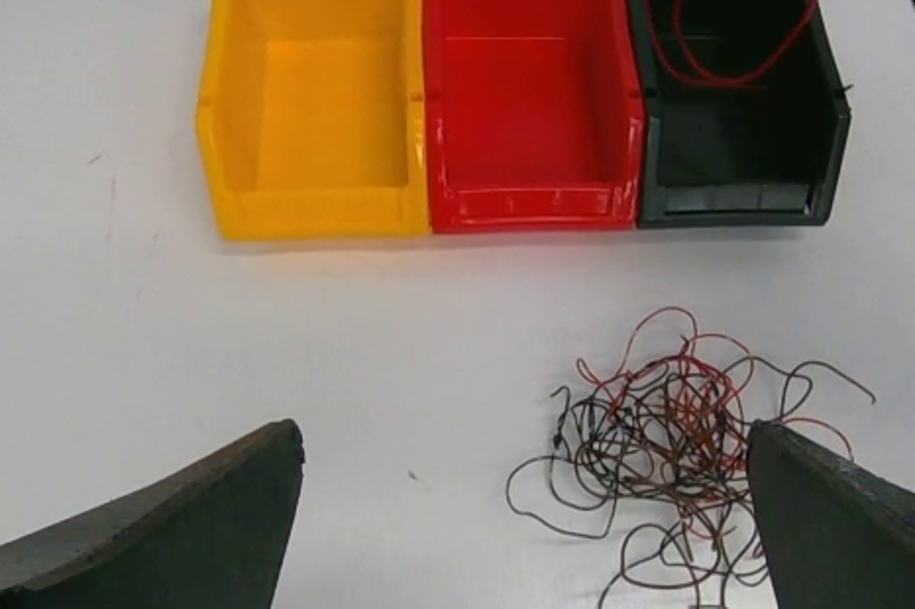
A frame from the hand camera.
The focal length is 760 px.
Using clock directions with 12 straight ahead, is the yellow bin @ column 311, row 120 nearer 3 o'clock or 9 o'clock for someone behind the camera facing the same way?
9 o'clock
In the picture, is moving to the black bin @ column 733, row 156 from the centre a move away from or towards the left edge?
away from
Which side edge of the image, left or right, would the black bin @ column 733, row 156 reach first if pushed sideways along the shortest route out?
right
